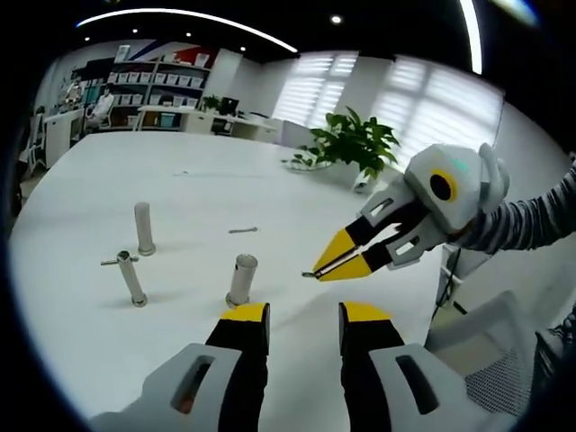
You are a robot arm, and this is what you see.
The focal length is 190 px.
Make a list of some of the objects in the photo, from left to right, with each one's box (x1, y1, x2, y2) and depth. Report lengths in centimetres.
1. white desk: [133, 105, 276, 143]; 320.4 cm
2. green potted plant: [202, 95, 220, 112]; 249.4 cm
3. black computer monitor: [219, 97, 238, 115]; 291.7 cm
4. white window blind: [273, 52, 357, 128]; 307.8 cm
5. green potted plant: [290, 106, 400, 186]; 75.3 cm

